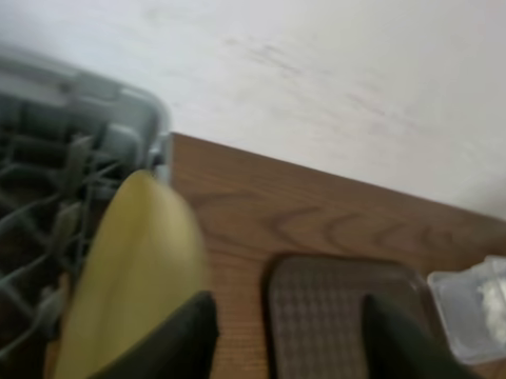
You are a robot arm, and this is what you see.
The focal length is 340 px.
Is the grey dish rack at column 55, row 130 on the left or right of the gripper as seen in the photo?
left

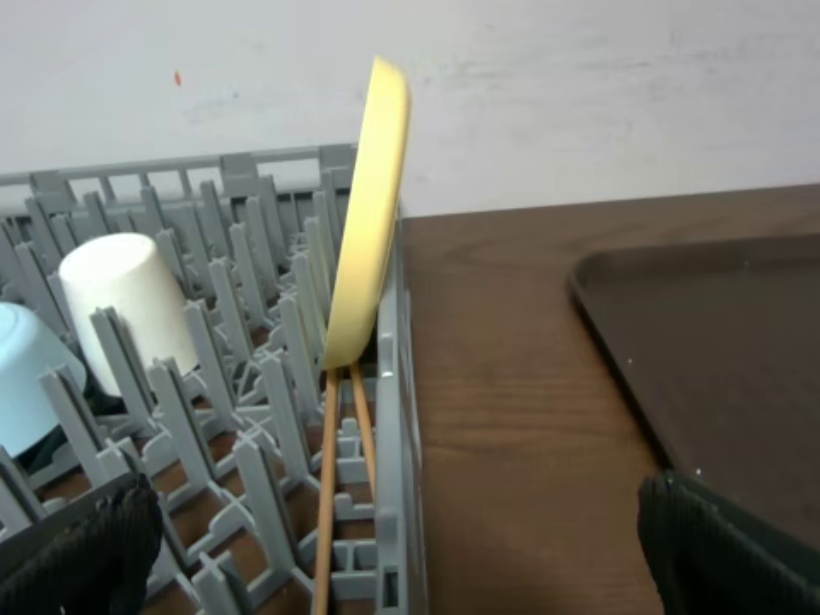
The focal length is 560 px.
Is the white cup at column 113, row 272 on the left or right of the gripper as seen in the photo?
left

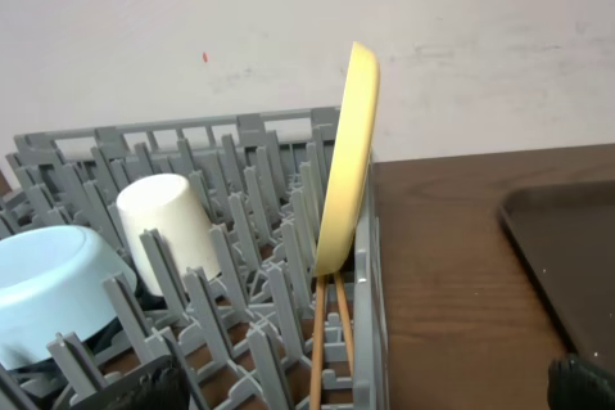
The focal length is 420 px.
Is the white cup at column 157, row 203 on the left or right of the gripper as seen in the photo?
left

